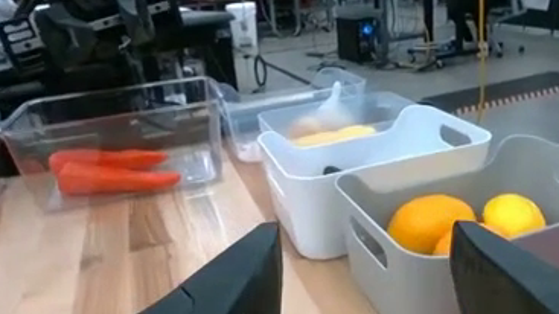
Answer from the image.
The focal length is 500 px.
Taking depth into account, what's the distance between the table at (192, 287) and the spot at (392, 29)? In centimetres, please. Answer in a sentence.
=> As the crow flies, the table at (192, 287) to the spot at (392, 29) is 571.5 cm.
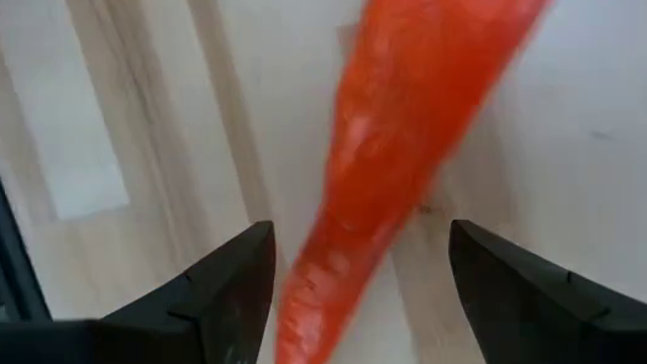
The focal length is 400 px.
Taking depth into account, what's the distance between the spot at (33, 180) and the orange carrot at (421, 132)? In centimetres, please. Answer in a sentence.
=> As the crow flies, the spot at (33, 180) to the orange carrot at (421, 132) is 14.7 cm.
